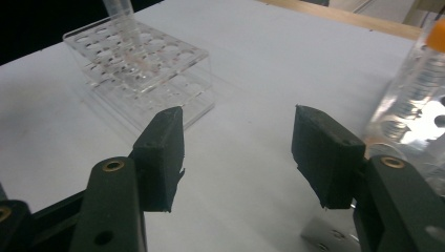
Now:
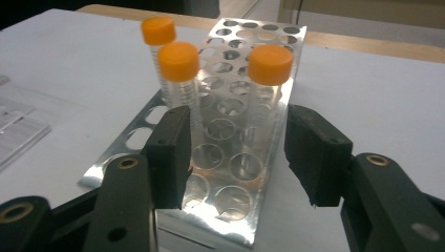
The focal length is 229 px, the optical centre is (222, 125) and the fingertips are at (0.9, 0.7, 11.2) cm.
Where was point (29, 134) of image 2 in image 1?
[197, 108]
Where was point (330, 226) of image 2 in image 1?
out of view
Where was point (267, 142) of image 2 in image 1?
out of view
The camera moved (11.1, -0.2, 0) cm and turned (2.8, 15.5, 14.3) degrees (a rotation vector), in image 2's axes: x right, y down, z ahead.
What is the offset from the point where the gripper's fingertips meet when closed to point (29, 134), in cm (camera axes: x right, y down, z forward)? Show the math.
Match in image 1: (197, 108)
Lens distortion: small
With the camera's turn undone = (197, 108) rotated by (-2.8, -15.5, -14.3) degrees = (129, 134)
Disparity in x = 129 - 29 = 100 px
Pixels from centre = 129 - 222 = -93 px
Depth = (focal length * move right - pixels from centre * move ahead) / disparity = (229 * 11.1 - (-93) * 0) / 100 = (2541.9 - 0) / 100 = 2541.9 / 100 = 25.4 cm
Right of the camera ~ -21.6 cm
Down from the camera ~ 1.0 cm
From the fingertips = (right, down, depth) - fingertips = (-21.6, 1.0, 25.4) - (0.9, 0.7, 11.2) = (-22.5, 0.3, 14.2) cm
Between the fingers? no
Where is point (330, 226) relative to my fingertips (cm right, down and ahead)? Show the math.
Match in image 1: out of view, so can't triangulate
Depth by eye ~ 17.9 cm
Right of the camera = (x - centre x) * depth / focal length = (330 - 222) * 17.9 / 229 = 8.4 cm
Down from the camera = (y - centre y) * depth / focal length = (226 - 125) * 17.9 / 229 = 7.9 cm
From the fingertips = (right, down, depth) - fingertips = (8.4, 7.9, 17.9) - (0.9, 0.7, 11.2) = (7.5, 7.2, 6.7) cm
Between the fingers? no
